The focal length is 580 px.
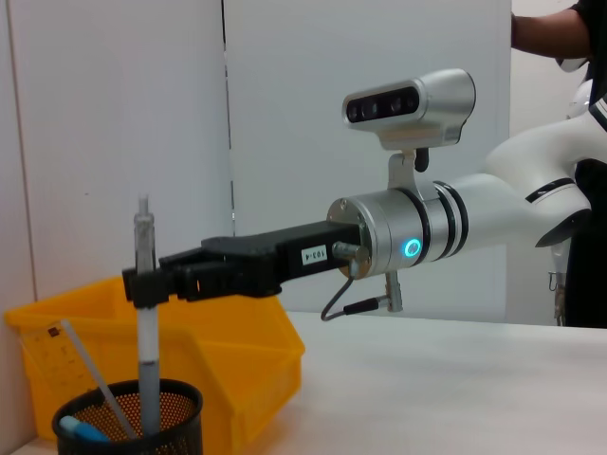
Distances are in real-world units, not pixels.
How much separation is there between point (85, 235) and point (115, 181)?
0.239ft

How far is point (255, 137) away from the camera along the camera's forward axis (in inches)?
34.48

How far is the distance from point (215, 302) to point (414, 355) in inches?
10.14

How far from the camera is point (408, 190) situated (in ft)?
1.437

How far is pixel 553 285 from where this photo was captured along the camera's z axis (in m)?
2.361

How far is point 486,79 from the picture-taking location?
30.08 inches

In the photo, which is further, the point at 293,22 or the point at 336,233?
the point at 293,22

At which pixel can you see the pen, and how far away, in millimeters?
[147, 314], 349 millimeters

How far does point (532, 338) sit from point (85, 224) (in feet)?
1.769

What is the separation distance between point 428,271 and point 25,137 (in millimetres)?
551

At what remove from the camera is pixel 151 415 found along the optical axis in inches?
14.00

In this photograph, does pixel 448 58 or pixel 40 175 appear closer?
pixel 40 175

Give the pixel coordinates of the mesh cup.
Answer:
(132, 419)

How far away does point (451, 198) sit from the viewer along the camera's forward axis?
0.443 meters

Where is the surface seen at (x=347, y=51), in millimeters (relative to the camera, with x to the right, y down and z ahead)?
(71, -249, 808)

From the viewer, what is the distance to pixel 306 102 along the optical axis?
84.2 centimetres

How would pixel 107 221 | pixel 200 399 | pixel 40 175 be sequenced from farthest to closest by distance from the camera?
pixel 107 221
pixel 40 175
pixel 200 399

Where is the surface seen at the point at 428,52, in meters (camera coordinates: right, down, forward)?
(0.176, -0.238, 0.778)

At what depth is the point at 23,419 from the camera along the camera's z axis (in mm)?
508
